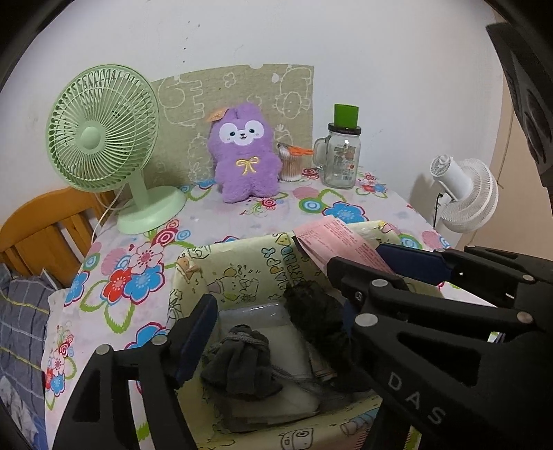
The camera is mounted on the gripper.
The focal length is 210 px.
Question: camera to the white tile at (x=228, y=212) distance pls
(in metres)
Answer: This photo doesn't show any white tile.

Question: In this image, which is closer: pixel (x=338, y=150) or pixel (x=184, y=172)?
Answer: pixel (x=338, y=150)

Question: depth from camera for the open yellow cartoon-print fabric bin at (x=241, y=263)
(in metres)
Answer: 0.178 m

